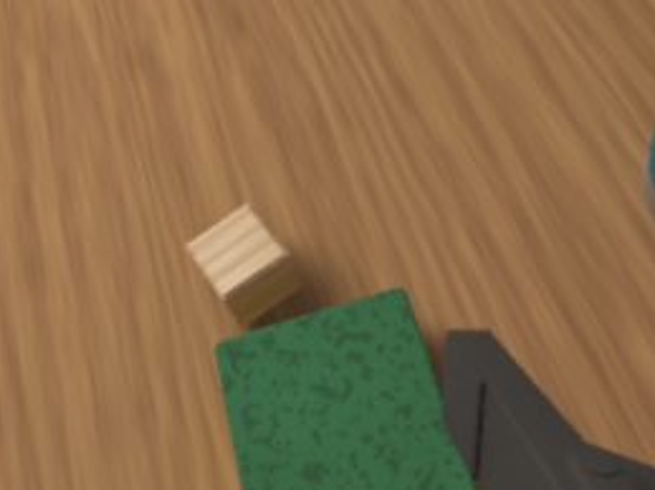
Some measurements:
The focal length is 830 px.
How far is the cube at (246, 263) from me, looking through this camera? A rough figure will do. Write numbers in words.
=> Eleven inches
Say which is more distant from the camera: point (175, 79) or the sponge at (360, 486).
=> Point (175, 79)
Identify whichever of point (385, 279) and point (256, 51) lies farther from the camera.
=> Point (256, 51)
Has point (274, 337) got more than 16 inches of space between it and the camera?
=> No
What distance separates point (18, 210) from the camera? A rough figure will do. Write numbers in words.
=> Fourteen inches
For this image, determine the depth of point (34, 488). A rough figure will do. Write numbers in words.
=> Eleven inches
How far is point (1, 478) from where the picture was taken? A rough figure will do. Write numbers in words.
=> Twelve inches
